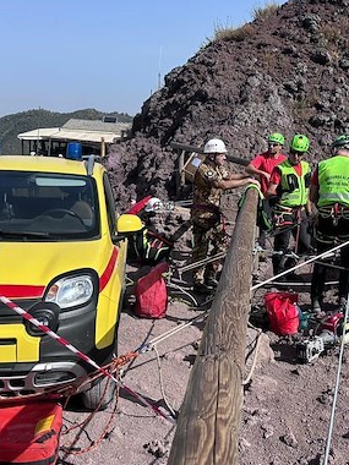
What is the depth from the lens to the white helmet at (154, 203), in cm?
953.9
